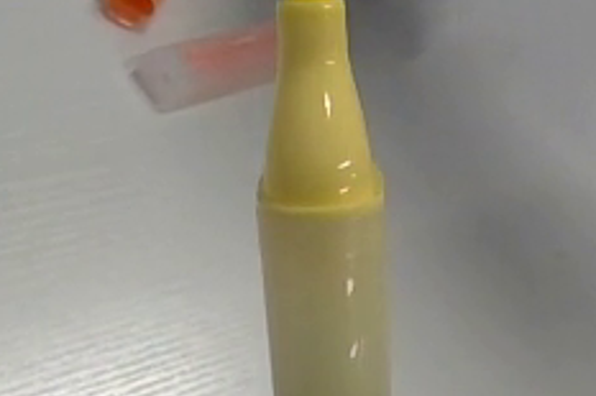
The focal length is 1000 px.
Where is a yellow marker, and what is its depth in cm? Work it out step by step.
Position in the image: (321, 226)
Edges: (273, 352), (387, 347)
Apparent span = √((387 − 273)² + (352 − 347)²) = 114 px
Actual span ≈ 1.3 cm
Depth = focal length × actual span / apparent span = 1000 × 1.3 / 114 = 11.4 cm
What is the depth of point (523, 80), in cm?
53.9
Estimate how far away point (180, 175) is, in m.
0.399
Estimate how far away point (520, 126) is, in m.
0.519
